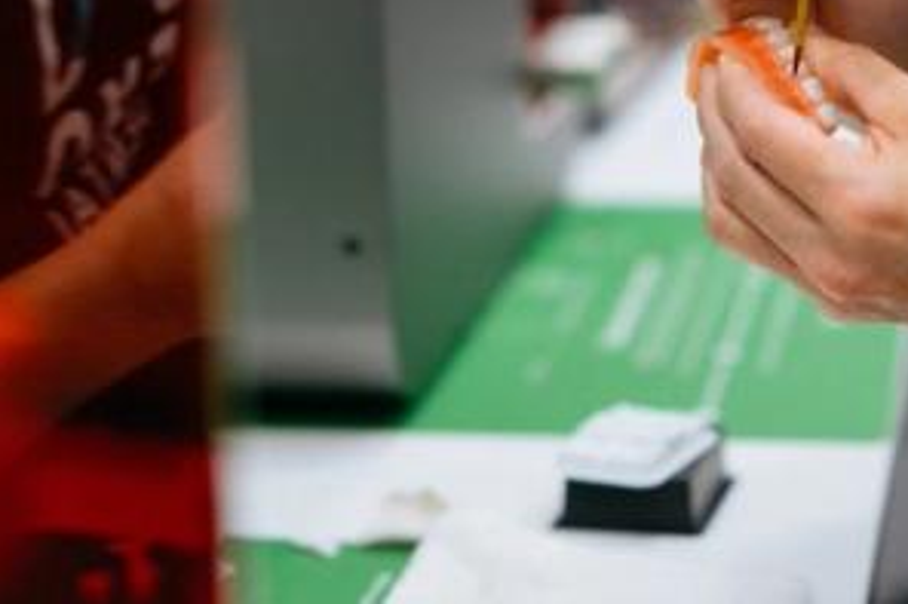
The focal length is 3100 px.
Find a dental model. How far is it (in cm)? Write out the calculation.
Pixel: (774, 75)
Endpoints: (713, 35), (863, 130)
Size in pixels = √((863 - 713)² + (130 - 35)²) = 178 px
True size ≈ 6.0 cm
Distance from the camera = focal length × true size / size in pixels = 3100 × 6.0 / 178 = 104.5 cm
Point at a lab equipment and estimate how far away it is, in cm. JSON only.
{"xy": [375, 22], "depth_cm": 130.6}
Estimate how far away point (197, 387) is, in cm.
86.1
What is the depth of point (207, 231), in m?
0.843
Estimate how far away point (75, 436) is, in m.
0.864
